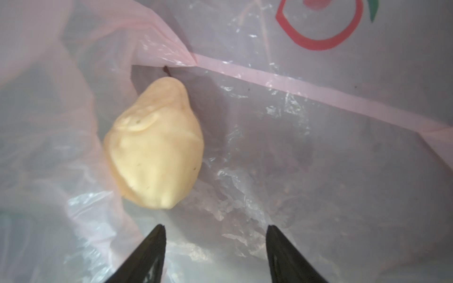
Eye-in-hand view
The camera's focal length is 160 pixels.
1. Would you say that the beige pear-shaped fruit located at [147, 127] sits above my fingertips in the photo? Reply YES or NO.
YES.
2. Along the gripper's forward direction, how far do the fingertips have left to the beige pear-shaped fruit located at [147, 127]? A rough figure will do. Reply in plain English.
Roughly 3cm.
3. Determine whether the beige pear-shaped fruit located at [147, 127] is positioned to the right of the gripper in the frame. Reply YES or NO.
NO
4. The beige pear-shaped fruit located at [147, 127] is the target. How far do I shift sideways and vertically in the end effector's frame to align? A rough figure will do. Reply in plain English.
Shift 4cm to the left and 5cm up.
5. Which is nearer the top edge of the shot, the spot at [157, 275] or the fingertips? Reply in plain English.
The fingertips are nearer the top of the shot than the spot at [157, 275].
